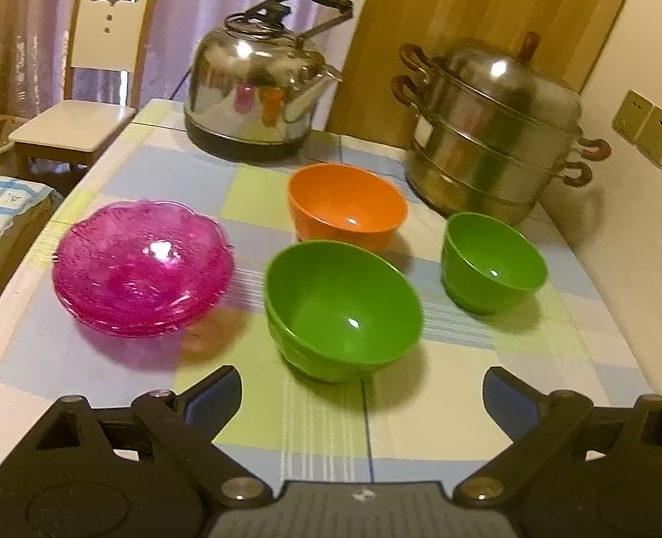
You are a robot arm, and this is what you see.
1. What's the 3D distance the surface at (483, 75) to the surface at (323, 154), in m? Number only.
0.315
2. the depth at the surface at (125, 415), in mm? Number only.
85
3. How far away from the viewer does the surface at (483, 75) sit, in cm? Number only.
51.5
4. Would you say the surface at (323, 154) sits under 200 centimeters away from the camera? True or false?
true
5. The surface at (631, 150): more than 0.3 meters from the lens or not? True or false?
true
